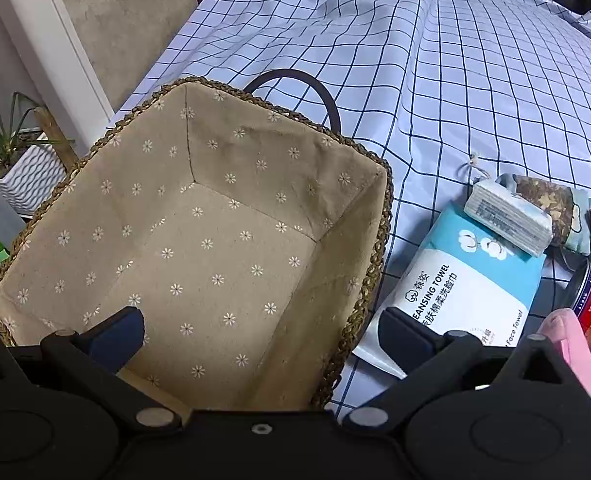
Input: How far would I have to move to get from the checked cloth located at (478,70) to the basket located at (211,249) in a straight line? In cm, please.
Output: 41.5
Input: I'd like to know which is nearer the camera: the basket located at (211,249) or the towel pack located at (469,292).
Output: towel pack
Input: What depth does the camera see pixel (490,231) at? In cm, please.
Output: 25.6
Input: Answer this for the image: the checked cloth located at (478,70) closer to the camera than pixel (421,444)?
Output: No
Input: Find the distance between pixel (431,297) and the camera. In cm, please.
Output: 22.5
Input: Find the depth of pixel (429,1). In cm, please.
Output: 50.4
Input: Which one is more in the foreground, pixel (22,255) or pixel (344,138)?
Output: pixel (22,255)
